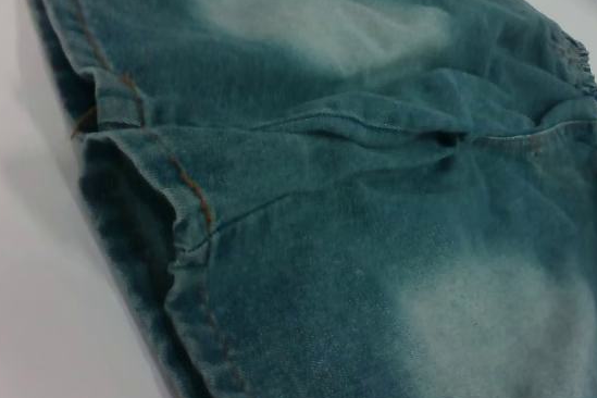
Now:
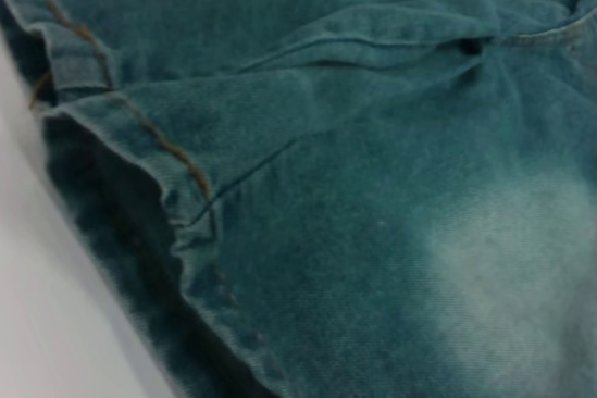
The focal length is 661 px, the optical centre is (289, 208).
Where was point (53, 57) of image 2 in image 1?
[100, 95]
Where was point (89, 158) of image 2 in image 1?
[118, 181]
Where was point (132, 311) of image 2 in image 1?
[137, 309]
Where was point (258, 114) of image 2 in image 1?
[263, 163]
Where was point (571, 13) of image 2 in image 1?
[536, 125]
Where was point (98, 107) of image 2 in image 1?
[137, 138]
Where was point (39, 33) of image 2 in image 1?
[90, 75]
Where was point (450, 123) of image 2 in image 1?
[425, 199]
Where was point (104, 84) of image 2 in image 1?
[139, 123]
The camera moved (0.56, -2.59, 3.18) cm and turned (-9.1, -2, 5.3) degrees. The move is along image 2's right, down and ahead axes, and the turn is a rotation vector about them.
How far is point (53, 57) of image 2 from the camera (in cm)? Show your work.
Match in image 1: (100, 95)
Lens distortion: small
Corrected for the turn = (100, 95) rotated by (9.1, 2, -5.3) degrees = (103, 3)
Disparity in y = 3 − 57 = -54 px
Pixels from centre = 3 − 208 = -205 px
Depth = (focal length × move down − pixels from centre × move ahead) / disparity = (661 × (-2.59) − (-205) × 3.18) / (-54) = (-1711.99 − (-651.9)) / (-54) = -1060.09 / (-54) = 19.6 cm
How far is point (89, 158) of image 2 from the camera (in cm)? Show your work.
Match in image 1: (118, 181)
Lens distortion: small
Corrected for the turn = (118, 181) rotated by (9.1, 2, -5.3) degrees = (133, 90)
Disparity in y = 90 − 158 = -68 px
Pixels from centre = 90 − 208 = -118 px
Depth = (focal length × move down − pixels from centre × move ahead) / disparity = (661 × (-2.59) − (-118) × 3.18) / (-68) = (-1711.99 − (-375.24)) / (-68) = -1336.75 / (-68) = 19.7 cm
